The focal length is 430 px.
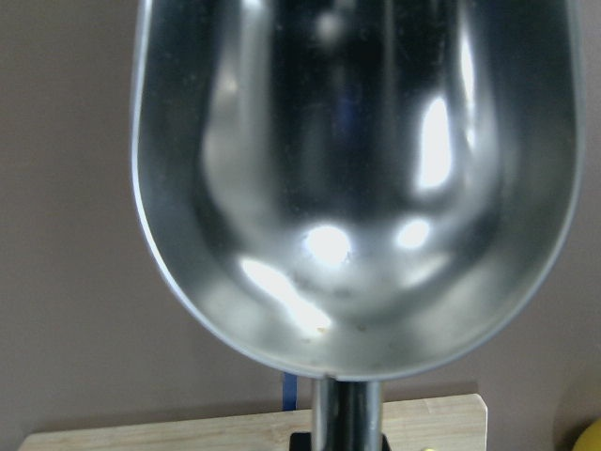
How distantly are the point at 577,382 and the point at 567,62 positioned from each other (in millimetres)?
288

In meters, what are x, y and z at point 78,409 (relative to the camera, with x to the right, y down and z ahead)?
(-0.162, 0.134, 0.313)

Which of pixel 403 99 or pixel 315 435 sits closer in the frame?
pixel 315 435

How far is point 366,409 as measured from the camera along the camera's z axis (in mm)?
110

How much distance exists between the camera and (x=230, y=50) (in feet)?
0.45

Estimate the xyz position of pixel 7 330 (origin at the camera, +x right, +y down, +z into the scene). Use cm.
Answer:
(-19.9, 7.2, 29.3)

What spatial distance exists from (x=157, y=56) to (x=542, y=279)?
0.12 meters

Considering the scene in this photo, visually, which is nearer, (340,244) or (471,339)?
(471,339)

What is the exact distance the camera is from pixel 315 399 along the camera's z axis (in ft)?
0.37

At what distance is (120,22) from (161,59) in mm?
146

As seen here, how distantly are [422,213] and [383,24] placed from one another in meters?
0.06

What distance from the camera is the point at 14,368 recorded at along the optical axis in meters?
0.30

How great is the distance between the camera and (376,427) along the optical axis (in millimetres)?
112

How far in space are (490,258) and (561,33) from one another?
0.223 ft

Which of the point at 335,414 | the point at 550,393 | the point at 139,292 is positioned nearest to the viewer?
the point at 335,414

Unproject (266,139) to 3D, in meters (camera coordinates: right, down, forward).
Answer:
(-0.012, -0.027, 0.141)

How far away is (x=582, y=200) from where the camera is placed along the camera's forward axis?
0.923ft

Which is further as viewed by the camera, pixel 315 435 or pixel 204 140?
pixel 204 140

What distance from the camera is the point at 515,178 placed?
132mm

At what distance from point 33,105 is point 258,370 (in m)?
0.22

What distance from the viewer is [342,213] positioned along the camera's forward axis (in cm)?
14.1

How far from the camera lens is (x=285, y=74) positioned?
14.3 centimetres

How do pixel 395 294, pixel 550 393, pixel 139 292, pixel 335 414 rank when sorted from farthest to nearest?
pixel 550 393 → pixel 139 292 → pixel 395 294 → pixel 335 414
